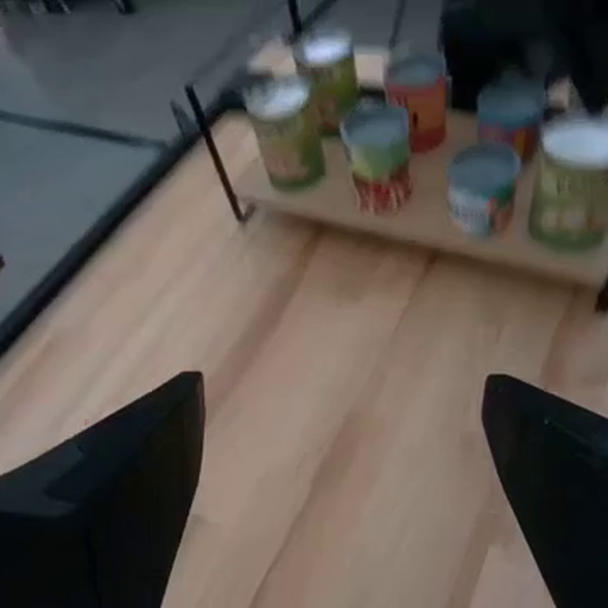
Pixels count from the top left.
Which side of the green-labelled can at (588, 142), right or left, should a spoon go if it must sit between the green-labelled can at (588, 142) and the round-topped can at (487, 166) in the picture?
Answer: Left.
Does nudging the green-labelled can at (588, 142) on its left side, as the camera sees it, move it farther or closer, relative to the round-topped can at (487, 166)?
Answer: Farther.
